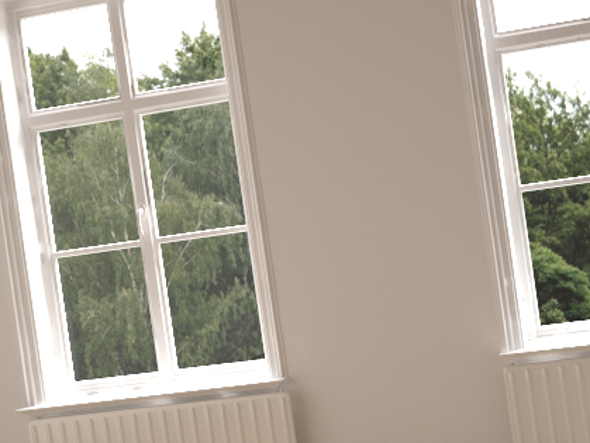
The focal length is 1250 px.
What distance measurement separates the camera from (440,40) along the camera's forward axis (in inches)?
202

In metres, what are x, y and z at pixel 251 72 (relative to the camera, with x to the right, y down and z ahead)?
(-0.18, -0.64, 5.36)

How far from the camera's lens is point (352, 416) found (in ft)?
17.3

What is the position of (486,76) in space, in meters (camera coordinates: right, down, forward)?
(0.79, -0.60, 5.12)

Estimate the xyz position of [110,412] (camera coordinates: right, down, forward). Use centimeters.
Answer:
(-80, 83, 551)

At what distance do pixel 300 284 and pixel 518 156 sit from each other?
3.54 feet

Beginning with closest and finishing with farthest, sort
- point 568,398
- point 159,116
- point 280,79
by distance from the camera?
point 568,398 → point 280,79 → point 159,116

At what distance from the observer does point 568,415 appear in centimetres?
495

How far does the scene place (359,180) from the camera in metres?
5.24

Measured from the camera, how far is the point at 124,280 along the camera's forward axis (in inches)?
227

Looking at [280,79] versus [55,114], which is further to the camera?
[55,114]

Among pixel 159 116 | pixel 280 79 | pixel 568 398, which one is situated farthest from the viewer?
pixel 159 116

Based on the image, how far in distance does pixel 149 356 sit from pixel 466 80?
1.93 metres

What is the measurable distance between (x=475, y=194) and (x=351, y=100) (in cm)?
66

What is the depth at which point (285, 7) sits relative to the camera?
5.31 m

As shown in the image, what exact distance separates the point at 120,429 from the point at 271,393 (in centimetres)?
70

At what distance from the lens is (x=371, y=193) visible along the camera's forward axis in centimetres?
523

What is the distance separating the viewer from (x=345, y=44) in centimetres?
524

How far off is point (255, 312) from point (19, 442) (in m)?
1.22

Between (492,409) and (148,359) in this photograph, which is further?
(148,359)

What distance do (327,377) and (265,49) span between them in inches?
55.9

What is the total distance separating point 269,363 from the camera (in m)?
5.41
